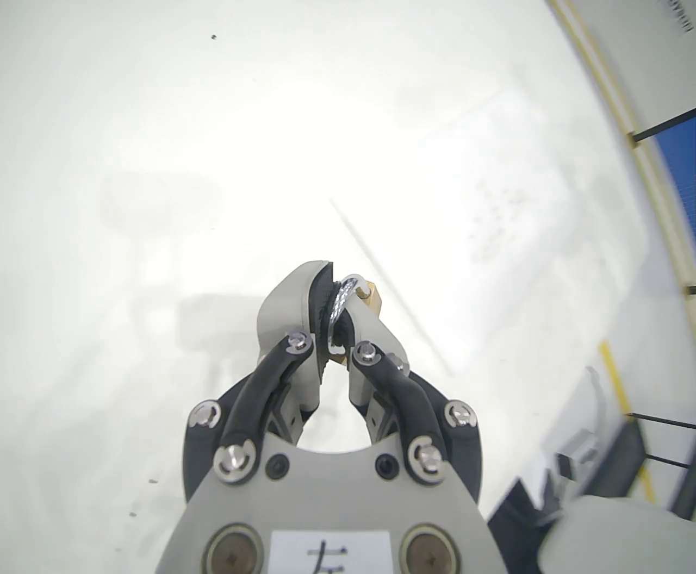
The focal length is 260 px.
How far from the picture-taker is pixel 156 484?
151 mm

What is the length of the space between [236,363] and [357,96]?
0.241 m

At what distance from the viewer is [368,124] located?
0.225 m

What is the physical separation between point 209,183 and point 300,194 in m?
0.064

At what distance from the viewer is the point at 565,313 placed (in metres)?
0.318

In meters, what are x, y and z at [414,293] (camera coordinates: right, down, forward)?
(0.067, 0.006, 0.230)

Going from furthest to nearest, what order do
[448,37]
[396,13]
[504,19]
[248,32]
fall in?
[504,19] > [448,37] > [396,13] > [248,32]

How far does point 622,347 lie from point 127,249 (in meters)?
2.606

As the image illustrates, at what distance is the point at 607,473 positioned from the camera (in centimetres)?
135.3

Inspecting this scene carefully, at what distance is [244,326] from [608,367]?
2333mm

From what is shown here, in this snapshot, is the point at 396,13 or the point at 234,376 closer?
the point at 234,376

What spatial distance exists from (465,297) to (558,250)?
178 mm

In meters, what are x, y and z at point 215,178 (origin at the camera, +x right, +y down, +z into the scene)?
(-0.085, -0.075, 0.176)

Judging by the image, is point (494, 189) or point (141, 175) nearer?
point (141, 175)

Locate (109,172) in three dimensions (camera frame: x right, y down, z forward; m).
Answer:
(-0.143, -0.071, 0.152)

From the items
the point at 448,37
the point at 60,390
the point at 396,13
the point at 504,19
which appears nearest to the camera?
the point at 60,390

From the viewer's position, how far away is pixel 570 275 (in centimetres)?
32.7

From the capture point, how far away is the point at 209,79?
7.01 inches

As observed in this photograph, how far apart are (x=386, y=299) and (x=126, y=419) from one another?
19.5 cm

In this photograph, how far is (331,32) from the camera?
0.221 metres

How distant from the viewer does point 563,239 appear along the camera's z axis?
324 mm

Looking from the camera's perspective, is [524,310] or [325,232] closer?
[325,232]

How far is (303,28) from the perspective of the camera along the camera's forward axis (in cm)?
21.0
